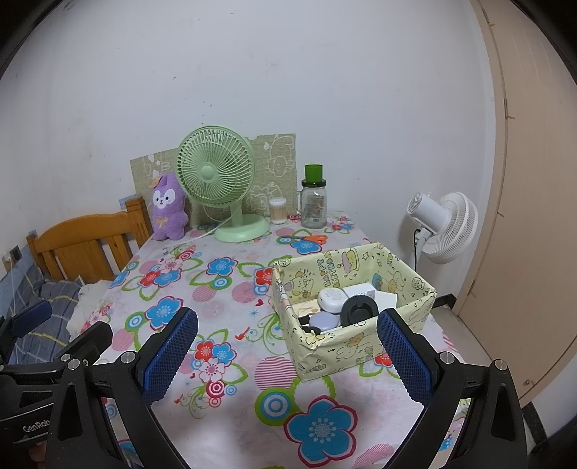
Prompt: If I drew a straight line from the spot at (188, 297) to the spot at (181, 154), how long would it be in millimetres? Roughly is fine.
Response: 348

Prompt: If I drew a straight line from the spot at (233, 275) to the spot at (378, 246), how long would it be in millimetres? Roughly is fine.
Response: 305

Prompt: If I drew a straight line from the spot at (453, 210) to the spot at (374, 271), how long would it be in millimetres? Roughly is fine.
Response: 539

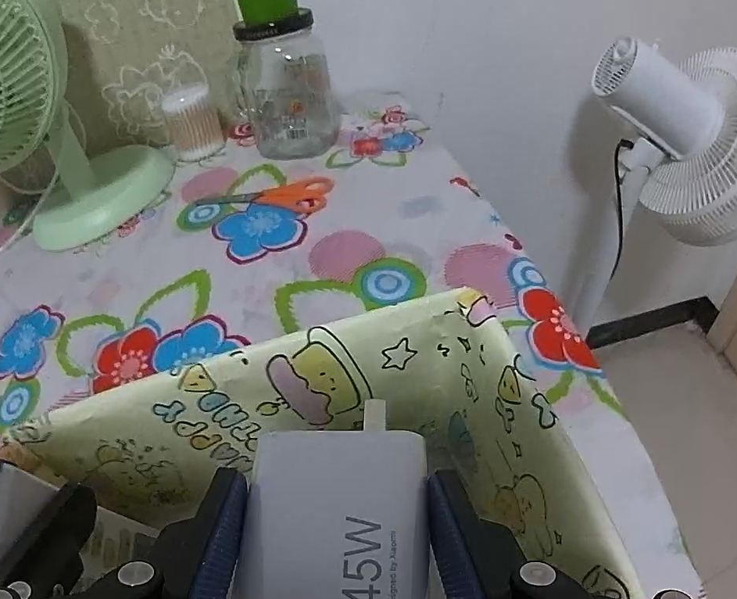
Prompt: If I drew a straight line from the spot at (212, 8) to the spot at (583, 162), how long would it be in millimetres? Roughly is fine.
Response: 581

Prompt: If I drew a straight line from the spot at (417, 378) to the spot at (8, 234), how long would it be in millimetres? Roughly is fine.
Response: 537

Prompt: If I drew a straight line from the spot at (345, 550) to the spot at (155, 438), how long would it be in millimetres? Roughly is fine.
Response: 104

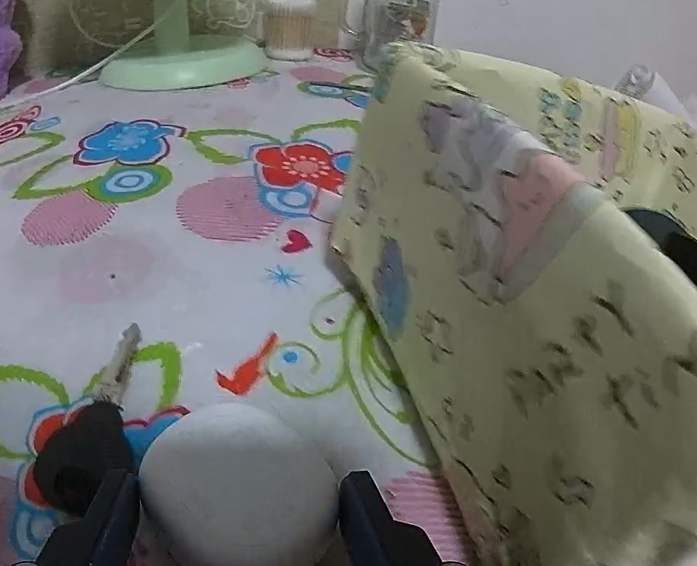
Prompt: If I drew a straight line from the spot at (536, 190) to the spot at (161, 446), how long would it be in millimetres? Roughly is fine.
Response: 105

Prompt: If I drew a straight line from the spot at (446, 305) to the spot at (351, 46), how long would it be in millimetres? Roughly is fine.
Response: 553

Prompt: If I drew a straight line from the spot at (325, 167) to the spot at (52, 272), how long would it be in millimetres? Roughly is fine.
Response: 166

